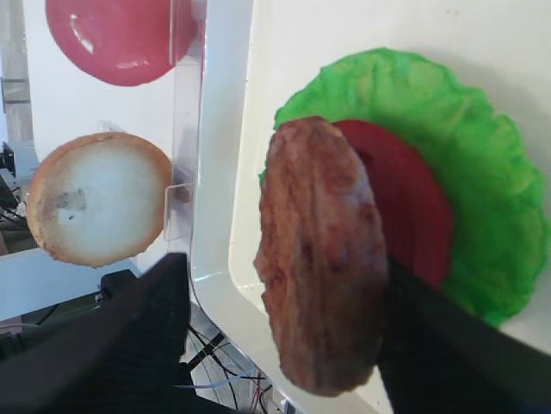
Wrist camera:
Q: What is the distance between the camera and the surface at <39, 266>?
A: 38.4 inches
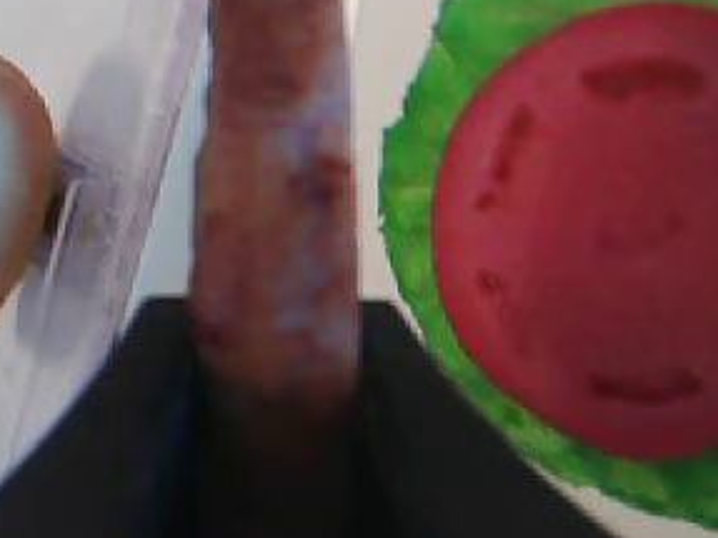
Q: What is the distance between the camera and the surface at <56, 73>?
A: 14.2 inches
